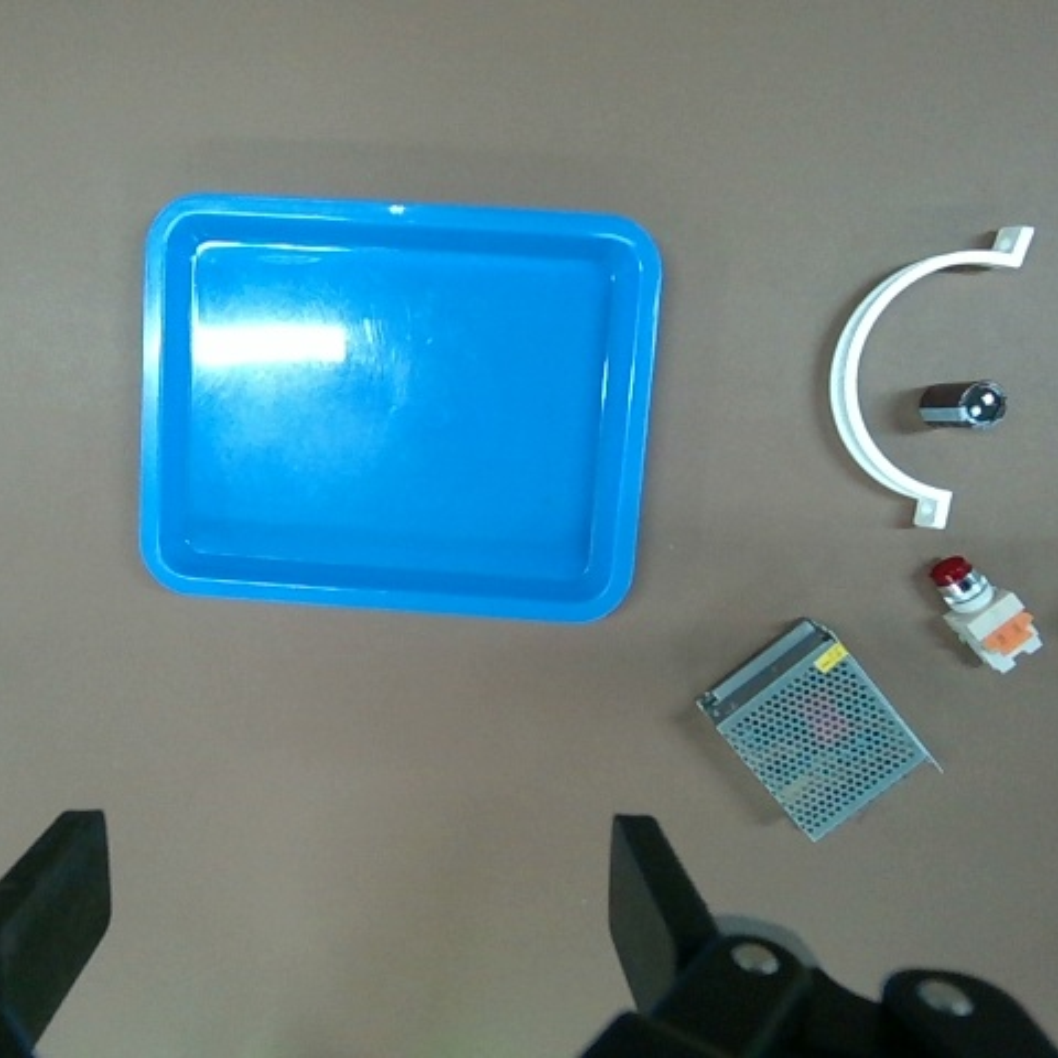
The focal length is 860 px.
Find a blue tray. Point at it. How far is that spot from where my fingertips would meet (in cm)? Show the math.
Where the fingertips would meet: pixel (358, 861), depth ≈ 16.4 cm
Blue tray: pixel (397, 402), depth ≈ 58.4 cm
Ahead = object depth - fingertip depth = 58.4 - 16.4 = 42.0 cm
Right of the fingertips ≈ 0.0 cm
Down from the fingertips ≈ -15.5 cm
Distance = sqrt(ahead^2 + right^2 + down^2) = sqrt(42.0^2 + 0.0^2 + (-15.5)^2) = 44.8 cm
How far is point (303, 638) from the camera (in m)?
0.610
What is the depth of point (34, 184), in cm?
57.4
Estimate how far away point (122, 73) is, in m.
0.562
